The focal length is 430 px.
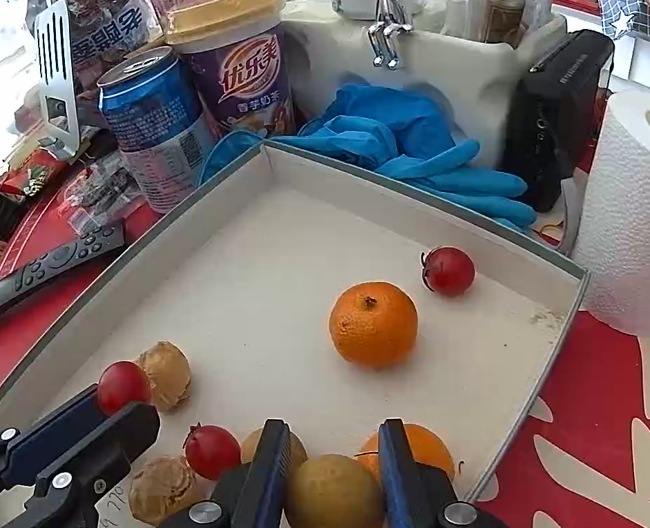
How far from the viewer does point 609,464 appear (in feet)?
0.45

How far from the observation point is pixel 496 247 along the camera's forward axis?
0.19m

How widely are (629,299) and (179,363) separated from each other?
0.701 ft

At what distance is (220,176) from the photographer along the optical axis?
25.2cm

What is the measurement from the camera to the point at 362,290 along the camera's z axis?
17.6 cm

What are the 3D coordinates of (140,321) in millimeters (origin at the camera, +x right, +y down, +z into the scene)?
(-107, 31, 230)

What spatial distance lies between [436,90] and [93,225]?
0.863 feet

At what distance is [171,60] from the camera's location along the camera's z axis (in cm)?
23.6

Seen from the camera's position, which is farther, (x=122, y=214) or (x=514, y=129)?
(x=122, y=214)

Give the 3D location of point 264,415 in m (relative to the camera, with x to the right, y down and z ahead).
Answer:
(-0.027, 0.066, 0.178)

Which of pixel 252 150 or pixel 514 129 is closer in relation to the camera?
pixel 514 129

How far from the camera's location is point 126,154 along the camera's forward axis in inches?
10.16

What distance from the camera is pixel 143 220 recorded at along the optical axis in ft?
1.00

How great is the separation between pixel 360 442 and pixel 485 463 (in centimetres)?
5.2

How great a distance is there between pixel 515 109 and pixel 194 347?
215 millimetres

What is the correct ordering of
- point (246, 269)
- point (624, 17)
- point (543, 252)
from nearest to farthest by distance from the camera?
1. point (543, 252)
2. point (246, 269)
3. point (624, 17)

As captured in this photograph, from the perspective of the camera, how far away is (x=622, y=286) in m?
0.16

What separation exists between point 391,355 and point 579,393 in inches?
3.59

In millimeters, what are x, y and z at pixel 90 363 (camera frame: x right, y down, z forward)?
(-137, 54, 217)

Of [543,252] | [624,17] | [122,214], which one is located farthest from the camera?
[624,17]

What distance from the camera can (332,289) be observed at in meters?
0.22

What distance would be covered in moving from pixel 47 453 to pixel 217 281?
0.14 metres

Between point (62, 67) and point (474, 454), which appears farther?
point (62, 67)
